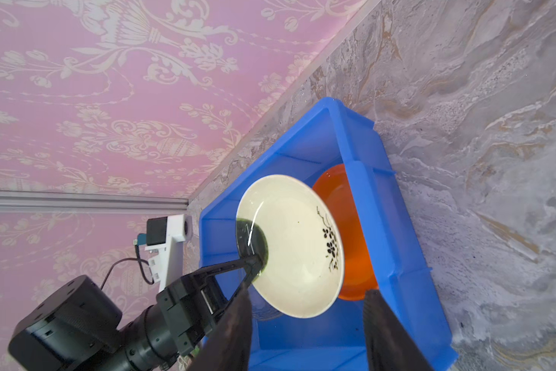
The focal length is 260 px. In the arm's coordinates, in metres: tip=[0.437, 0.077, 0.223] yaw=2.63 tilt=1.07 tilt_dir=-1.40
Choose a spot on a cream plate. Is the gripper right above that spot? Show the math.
Cream plate: at (298, 281)
Going straight down, the gripper lands at: (482, 263)
Error right in the picture ≈ -0.176 m
Error up in the picture ≈ -0.025 m
Picture right, in the arm's axes = (cos(yaw), sin(yaw)) = (cos(2.63), sin(2.63)) = (-0.872, 0.490)
Picture up, in the arm's axes = (-sin(yaw), cos(yaw)) = (-0.490, -0.872)
Move = error right * picture right + error up * picture up = -0.176 * (-0.872, 0.490) + (-0.025) * (-0.490, -0.872) = (0.166, -0.064) m
Goal = tip + move = (0.437, 0.077) + (0.166, -0.064) = (0.603, 0.013) m
Distance to move = sqrt(0.166^2 + (-0.064)^2) = 0.178 m
Lined up (within 0.02 m)? 0.178 >= 0.02, so no
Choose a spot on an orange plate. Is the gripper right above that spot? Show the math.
Orange plate: at (331, 187)
Going straight down, the gripper lands at: (482, 263)
Error right in the picture ≈ -0.160 m
Error up in the picture ≈ 0.082 m
Picture right, in the arm's axes = (cos(yaw), sin(yaw)) = (cos(2.63), sin(2.63)) = (-0.872, 0.490)
Picture up, in the arm's axes = (-sin(yaw), cos(yaw)) = (-0.490, -0.872)
Move = error right * picture right + error up * picture up = -0.160 * (-0.872, 0.490) + 0.082 * (-0.490, -0.872) = (0.099, -0.150) m
Goal = tip + move = (0.437, 0.077) + (0.099, -0.150) = (0.536, -0.073) m
Distance to move = sqrt(0.099^2 + (-0.150)^2) = 0.180 m
Lined up (within 0.02 m)? 0.180 >= 0.02, so no
